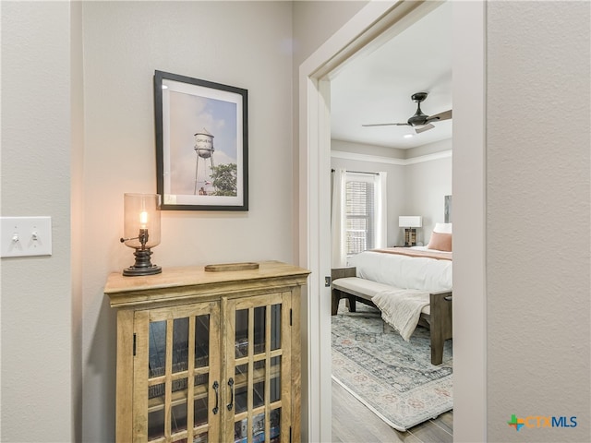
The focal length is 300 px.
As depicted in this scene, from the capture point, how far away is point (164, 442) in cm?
115

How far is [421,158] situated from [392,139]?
934 mm

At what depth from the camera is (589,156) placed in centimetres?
62

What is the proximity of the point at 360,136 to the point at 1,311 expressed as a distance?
5.24 meters

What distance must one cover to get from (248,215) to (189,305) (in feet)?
2.11

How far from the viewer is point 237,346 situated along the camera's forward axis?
1291 mm

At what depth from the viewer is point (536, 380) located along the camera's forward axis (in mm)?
715

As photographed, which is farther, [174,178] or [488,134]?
[174,178]

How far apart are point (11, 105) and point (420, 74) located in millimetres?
3198

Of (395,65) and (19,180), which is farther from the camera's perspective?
(395,65)

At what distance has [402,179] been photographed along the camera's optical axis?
21.4 feet

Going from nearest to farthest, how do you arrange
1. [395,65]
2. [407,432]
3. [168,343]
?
1. [168,343]
2. [407,432]
3. [395,65]

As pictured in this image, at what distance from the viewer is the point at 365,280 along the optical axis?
4117 millimetres

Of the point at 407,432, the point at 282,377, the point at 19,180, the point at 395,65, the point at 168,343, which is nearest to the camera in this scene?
the point at 19,180

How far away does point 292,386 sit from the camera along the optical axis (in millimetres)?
1383

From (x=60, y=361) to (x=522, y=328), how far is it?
133 cm

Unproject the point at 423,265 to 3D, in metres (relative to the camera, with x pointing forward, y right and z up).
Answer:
(3.52, 1.48, -0.51)

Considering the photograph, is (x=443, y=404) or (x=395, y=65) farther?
(x=395, y=65)

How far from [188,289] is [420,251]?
405 cm

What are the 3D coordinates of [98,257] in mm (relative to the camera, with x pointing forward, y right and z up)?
(1345, -872, -157)

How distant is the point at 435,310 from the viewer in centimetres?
261

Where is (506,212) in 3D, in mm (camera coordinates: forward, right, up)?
(767, 532, 22)

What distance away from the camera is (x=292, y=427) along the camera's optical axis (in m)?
1.39
